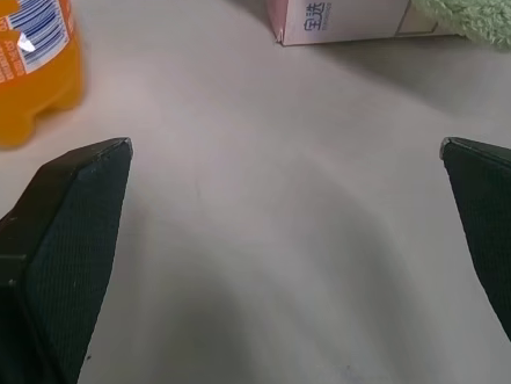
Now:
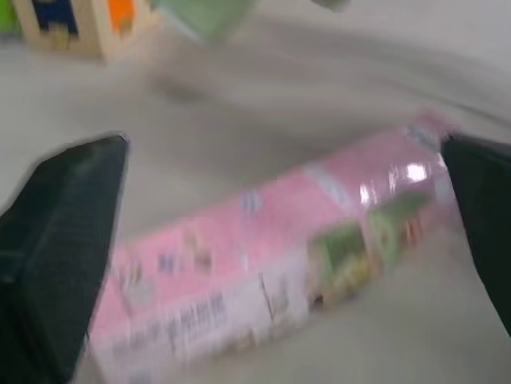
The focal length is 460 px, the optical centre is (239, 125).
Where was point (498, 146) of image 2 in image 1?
on the gripper
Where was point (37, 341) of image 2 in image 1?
on the gripper
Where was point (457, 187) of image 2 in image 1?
on the gripper
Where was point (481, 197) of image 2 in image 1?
on the gripper
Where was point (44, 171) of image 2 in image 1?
on the gripper
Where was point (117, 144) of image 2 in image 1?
on the gripper
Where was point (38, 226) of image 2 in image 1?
on the gripper
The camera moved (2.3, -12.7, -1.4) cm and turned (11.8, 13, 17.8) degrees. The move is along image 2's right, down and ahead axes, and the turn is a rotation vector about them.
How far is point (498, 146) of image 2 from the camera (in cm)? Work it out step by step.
Match in image 1: it moves with the camera, so can't triangulate
Estimated depth ≈ 8.5 cm
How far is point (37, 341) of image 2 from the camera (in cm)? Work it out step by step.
Match in image 1: it moves with the camera, so can't triangulate
Estimated depth ≈ 6.2 cm
